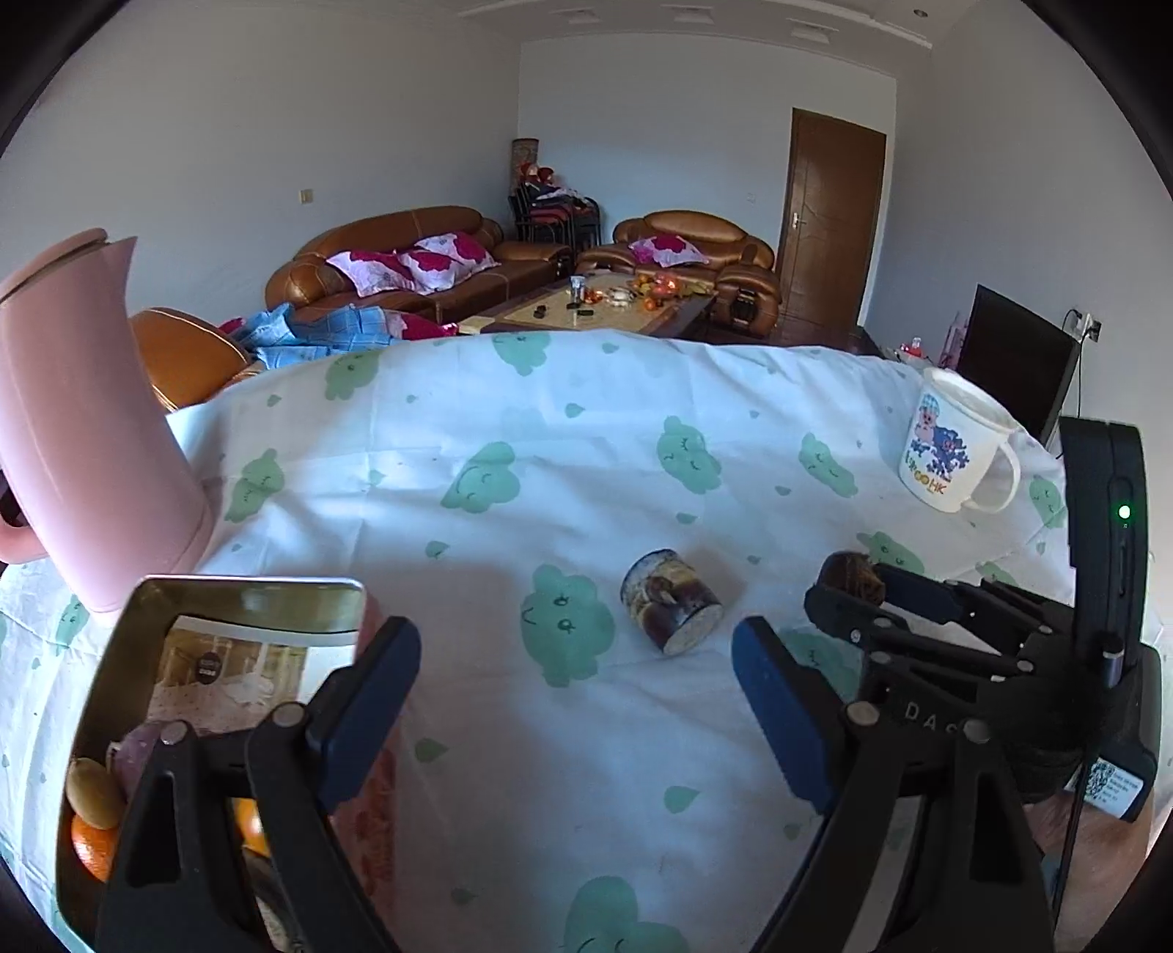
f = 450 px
the metal tin at (666, 597) how wide
a: 5.9 cm b: 3.3 cm
Answer: b: 3.3 cm
How far away does the white printed mug sit from the point where this was shot?
a: 45.8 cm b: 14.7 cm c: 8.3 cm d: 25.9 cm
Answer: d: 25.9 cm
Please report the distance between the lens and the metal tin at (666, 597).
a: 18.2 cm b: 13.0 cm
Answer: a: 18.2 cm
